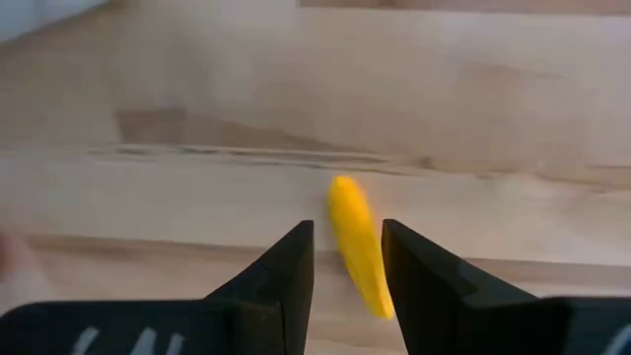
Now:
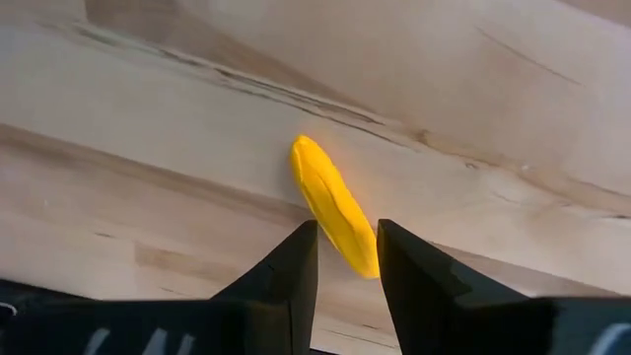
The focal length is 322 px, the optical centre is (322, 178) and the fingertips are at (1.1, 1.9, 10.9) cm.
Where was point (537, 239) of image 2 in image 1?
[580, 231]
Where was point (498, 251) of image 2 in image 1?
[540, 253]
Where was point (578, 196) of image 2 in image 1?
[612, 181]
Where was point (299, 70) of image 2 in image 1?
[302, 135]
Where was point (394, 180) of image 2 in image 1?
[414, 208]
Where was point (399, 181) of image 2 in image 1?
[419, 208]
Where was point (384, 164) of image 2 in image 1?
[400, 195]
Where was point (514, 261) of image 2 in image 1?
[561, 260]
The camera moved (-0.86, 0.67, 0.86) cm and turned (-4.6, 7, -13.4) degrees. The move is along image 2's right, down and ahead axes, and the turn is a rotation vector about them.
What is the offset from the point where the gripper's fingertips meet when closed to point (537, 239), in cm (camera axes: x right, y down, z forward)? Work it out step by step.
In image 1: (580, 231)
Lens distortion: small
Without the rotation = (580, 231) rotated by (4.6, -7, 13.4) degrees = (504, 250)
Disparity in x = 504 − 537 = -33 px
Pixels from centre = 504 − 322 = 182 px
Depth = (focal length × move right − pixels from centre × move ahead) / disparity = (322 × (-0.86) − 182 × 0.86) / (-33) = (-276.92 − 156.52) / (-33) = -433.44 / (-33) = 13.1 cm
Right of the camera = (x − centre x) × depth / focal length = (537 − 322) × 13.1 / 322 = 8.7 cm
Down from the camera = (y − centre y) × depth / focal length = (239 − 178) × 13.1 / 322 = 2.5 cm
Offset = (right, down, depth) − fingertips = (8.7, 2.5, 13.1) − (1.1, 1.9, 10.9) = (7.6, 0.6, 2.2) cm
Is that point where the fingertips would close? no
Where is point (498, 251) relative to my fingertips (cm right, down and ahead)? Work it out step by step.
In image 1: (540, 253)
Lens distortion: small
Without the rotation = (540, 253) rotated by (4.6, -7, 13.4) degrees = (466, 262)
Disparity in x = 466 − 498 = -32 px
Pixels from centre = 466 − 322 = 144 px
Depth = (focal length × move right − pixels from centre × move ahead) / disparity = (322 × (-0.86) − 144 × 0.86) / (-32) = (-276.92 − 123.84) / (-32) = -400.76 / (-32) = 12.5 cm
Right of the camera = (x − centre x) × depth / focal length = (498 − 322) × 12.5 / 322 = 6.8 cm
Down from the camera = (y − centre y) × depth / focal length = (251 − 178) × 12.5 / 322 = 2.8 cm
Offset = (right, down, depth) − fingertips = (6.8, 2.8, 12.5) − (1.1, 1.9, 10.9) = (5.7, 0.9, 1.6) cm
Is that point where the fingertips would close? no
